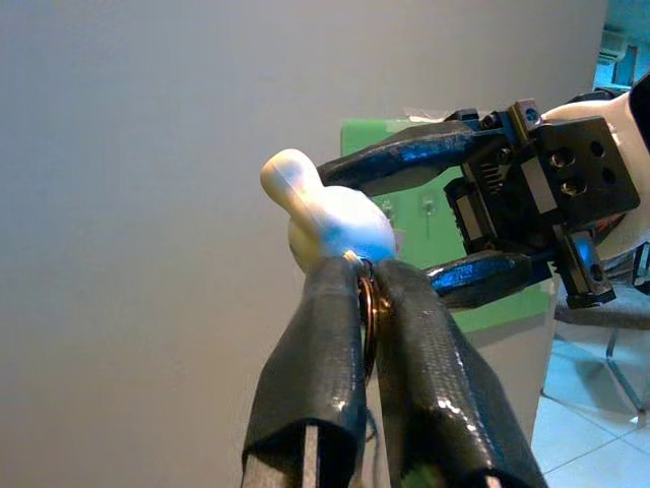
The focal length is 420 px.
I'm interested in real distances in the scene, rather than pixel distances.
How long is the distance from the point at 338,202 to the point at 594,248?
0.342ft

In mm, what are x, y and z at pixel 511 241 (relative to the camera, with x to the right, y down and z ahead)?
(73, -2, 163)

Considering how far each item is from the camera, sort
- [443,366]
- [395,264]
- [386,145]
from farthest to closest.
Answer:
[386,145], [395,264], [443,366]

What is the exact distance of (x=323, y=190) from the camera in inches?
4.47

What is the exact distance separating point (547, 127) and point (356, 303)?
11.6 centimetres

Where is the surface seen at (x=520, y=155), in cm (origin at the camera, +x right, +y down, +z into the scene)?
(7.3, -3.4, 15.5)

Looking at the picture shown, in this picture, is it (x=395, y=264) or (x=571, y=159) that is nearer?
(x=395, y=264)

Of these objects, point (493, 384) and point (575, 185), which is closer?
point (493, 384)

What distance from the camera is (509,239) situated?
164 mm

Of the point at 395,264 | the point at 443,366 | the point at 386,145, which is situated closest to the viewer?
the point at 443,366

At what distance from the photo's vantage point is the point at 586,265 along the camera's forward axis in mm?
147

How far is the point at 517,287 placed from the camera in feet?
0.49

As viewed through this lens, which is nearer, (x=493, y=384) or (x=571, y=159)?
(x=493, y=384)

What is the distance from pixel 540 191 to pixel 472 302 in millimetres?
50

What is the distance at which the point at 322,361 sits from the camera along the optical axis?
0.201 ft

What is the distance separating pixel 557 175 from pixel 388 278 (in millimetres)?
97

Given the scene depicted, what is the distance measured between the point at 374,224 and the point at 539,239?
0.08 metres

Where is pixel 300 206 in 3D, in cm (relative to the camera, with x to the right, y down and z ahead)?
(-0.8, -1.0, 11.2)

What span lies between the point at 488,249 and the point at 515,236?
0.01 m

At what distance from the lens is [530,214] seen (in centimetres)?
15.6

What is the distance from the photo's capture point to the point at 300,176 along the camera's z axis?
0.362ft

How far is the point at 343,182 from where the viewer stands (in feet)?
0.43

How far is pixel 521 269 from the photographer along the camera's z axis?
0.15m
